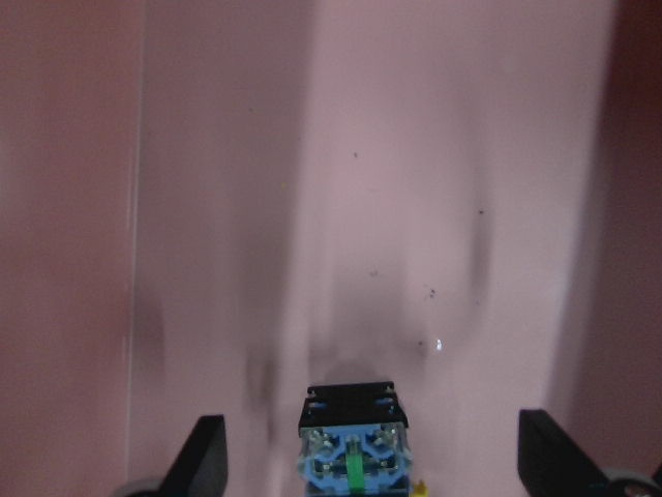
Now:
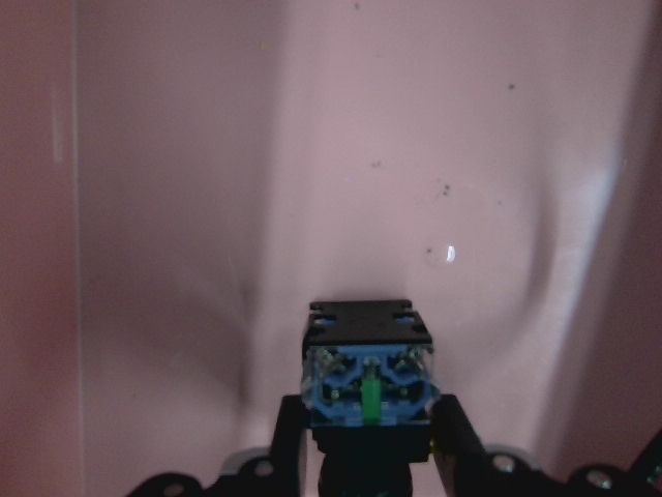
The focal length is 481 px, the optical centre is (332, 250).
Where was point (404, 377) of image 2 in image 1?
[382, 452]
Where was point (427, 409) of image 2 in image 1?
[403, 479]
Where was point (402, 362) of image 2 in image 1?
[380, 439]
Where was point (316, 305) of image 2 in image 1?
[312, 390]
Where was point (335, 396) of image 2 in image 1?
[326, 469]
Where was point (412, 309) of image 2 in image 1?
[392, 390]
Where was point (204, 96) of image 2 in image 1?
[223, 222]
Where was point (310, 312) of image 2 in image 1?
[307, 396]
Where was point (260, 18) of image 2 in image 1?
[267, 164]
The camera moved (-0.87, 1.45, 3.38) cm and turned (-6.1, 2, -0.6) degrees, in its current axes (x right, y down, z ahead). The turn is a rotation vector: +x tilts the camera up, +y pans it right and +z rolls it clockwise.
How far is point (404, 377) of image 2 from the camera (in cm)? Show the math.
Same point in image 1: (382, 452)
Lens distortion: small
Corrected for the turn = (382, 452) rotated by (6.1, -2, 0.6) degrees = (362, 394)
Shift in x = 362 - 404 = -42 px
Pixels from centre = 362 - 332 = 30 px
Depth = (focal length * move right - pixels from centre * move ahead) / shift = (481 * (-0.87) - 30 * 3.38) / (-42) = (-418.47 - 101.4) / (-42) = -519.87 / (-42) = 12.4 cm
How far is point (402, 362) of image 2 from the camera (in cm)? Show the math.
Same point in image 1: (380, 439)
Lens distortion: small
Corrected for the turn = (380, 439) rotated by (6.1, -2, 0.6) degrees = (360, 382)
Shift in x = 360 - 402 = -42 px
Pixels from centre = 360 - 332 = 28 px
Depth = (focal length * move right - pixels from centre * move ahead) / shift = (481 * (-0.87) - 28 * 3.38) / (-42) = (-418.47 - 94.64) / (-42) = -513.11 / (-42) = 12.2 cm
